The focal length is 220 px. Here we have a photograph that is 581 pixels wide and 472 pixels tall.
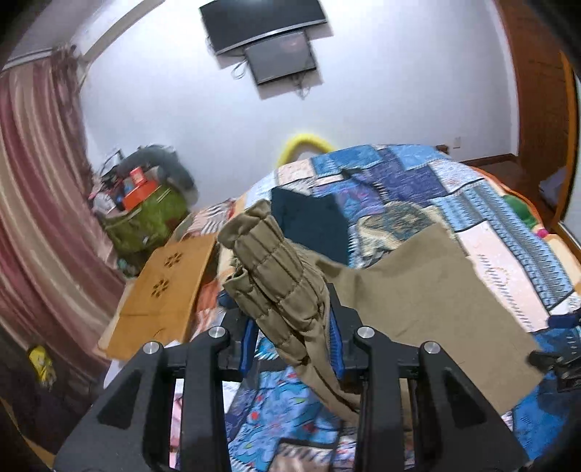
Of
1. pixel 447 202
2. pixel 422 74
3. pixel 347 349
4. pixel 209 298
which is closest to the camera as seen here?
pixel 347 349

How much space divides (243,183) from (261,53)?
3.033ft

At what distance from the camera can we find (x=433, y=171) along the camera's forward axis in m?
0.55

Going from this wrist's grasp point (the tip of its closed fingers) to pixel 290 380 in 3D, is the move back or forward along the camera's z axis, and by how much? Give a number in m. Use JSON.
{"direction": "forward", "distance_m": 0.104}

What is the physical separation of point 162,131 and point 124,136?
395mm

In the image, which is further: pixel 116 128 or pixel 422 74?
pixel 116 128

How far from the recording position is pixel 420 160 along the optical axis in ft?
1.94

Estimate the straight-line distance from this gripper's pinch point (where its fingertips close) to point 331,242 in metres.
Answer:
0.34

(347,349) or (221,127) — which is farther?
(221,127)

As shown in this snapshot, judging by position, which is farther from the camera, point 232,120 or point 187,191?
point 187,191

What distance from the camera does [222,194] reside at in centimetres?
163.0

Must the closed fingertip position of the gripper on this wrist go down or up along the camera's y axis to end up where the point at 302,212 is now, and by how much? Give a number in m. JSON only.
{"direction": "up", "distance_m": 0.085}

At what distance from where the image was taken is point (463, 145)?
4.409 ft

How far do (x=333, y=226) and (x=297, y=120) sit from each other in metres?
1.10

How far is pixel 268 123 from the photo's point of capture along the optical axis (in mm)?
1334

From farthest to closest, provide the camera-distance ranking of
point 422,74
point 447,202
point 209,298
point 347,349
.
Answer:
1. point 422,74
2. point 209,298
3. point 447,202
4. point 347,349

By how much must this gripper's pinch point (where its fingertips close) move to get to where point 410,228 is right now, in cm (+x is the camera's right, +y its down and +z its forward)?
(23.4, -4.5, 26.1)

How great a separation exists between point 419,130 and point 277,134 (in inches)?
40.94

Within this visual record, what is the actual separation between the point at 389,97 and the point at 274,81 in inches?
30.47

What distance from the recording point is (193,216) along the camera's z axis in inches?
40.56

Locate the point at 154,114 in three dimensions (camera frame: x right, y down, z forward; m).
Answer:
(-0.995, -0.871, 1.226)

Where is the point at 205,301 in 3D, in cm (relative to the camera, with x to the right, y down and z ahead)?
(-23.4, 18.6, 56.0)

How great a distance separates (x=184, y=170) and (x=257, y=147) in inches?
21.86

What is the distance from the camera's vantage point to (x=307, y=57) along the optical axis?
3.346ft

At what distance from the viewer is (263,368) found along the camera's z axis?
0.32 metres

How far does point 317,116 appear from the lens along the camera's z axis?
1304 millimetres

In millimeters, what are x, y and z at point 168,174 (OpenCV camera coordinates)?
(-866, -421, 1364)
